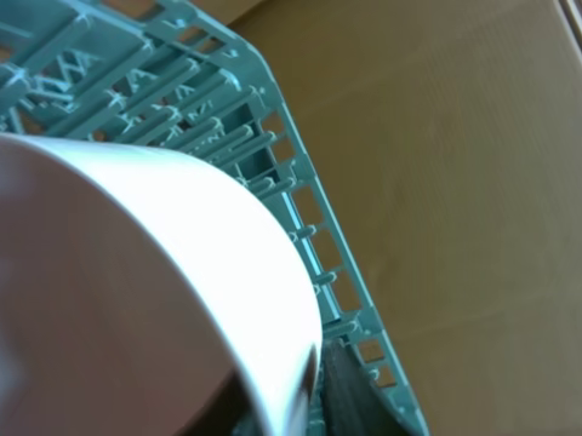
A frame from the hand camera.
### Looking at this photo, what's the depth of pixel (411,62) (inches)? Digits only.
21.1

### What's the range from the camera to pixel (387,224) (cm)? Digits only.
56.6

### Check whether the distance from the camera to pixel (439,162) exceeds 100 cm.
no

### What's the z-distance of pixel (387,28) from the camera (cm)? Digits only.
54.4

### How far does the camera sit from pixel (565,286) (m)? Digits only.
0.493

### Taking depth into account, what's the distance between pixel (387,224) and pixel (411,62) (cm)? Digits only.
22.8

